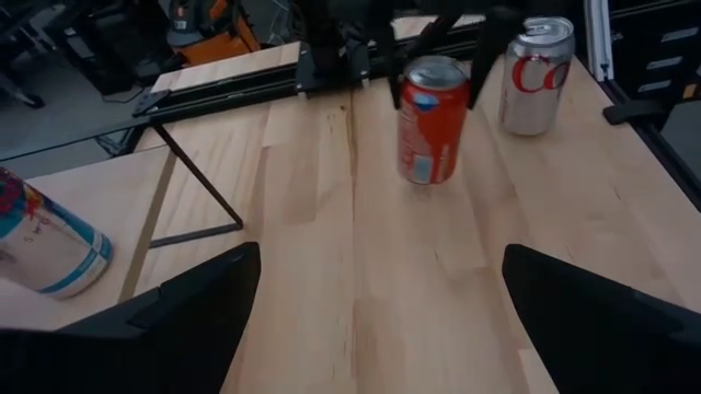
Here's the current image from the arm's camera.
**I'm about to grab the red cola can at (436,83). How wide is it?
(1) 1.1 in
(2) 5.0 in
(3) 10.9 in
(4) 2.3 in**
4

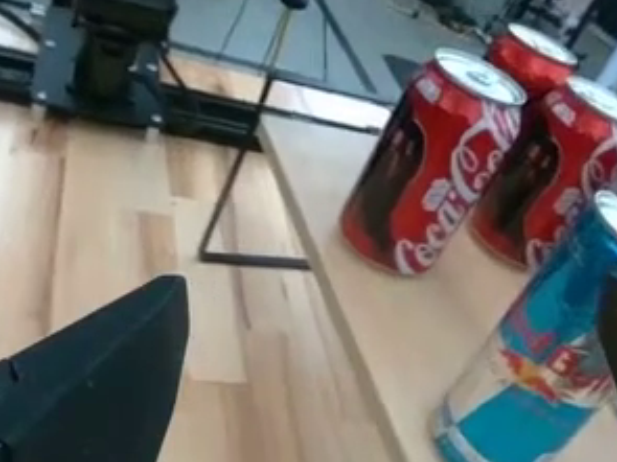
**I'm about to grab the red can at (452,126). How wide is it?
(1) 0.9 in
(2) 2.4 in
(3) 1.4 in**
2

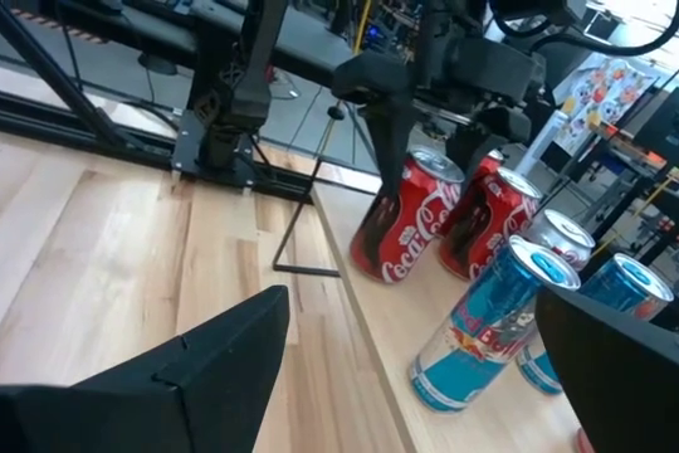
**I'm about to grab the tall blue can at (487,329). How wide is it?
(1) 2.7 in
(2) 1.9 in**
2

